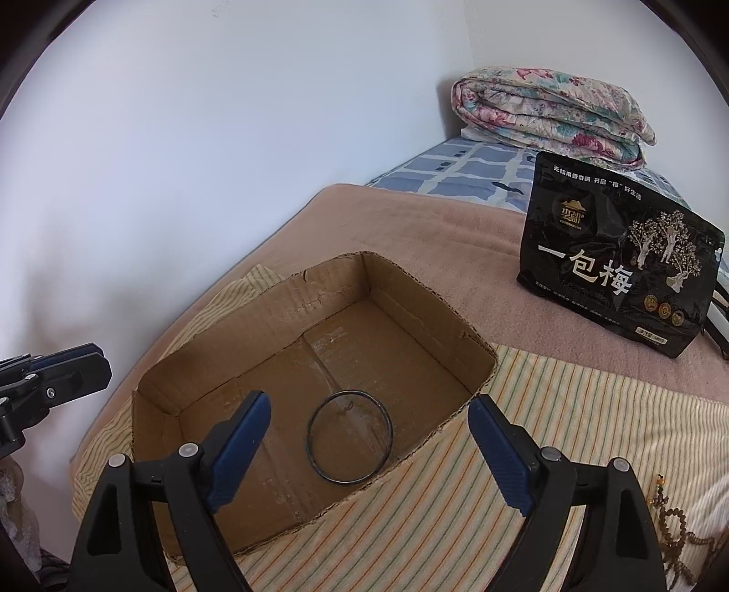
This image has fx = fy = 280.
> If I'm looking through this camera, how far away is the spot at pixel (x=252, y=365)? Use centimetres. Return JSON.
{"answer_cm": 25.5}
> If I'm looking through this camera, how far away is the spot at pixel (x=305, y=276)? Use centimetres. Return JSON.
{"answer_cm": 24.6}
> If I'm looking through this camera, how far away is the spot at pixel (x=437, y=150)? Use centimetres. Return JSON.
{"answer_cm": 75.4}
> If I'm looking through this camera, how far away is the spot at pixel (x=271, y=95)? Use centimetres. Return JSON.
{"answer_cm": 34.1}
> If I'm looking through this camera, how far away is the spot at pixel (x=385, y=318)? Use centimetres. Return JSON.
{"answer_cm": 26.8}
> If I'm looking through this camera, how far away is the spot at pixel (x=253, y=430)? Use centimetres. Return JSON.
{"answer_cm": 9.2}
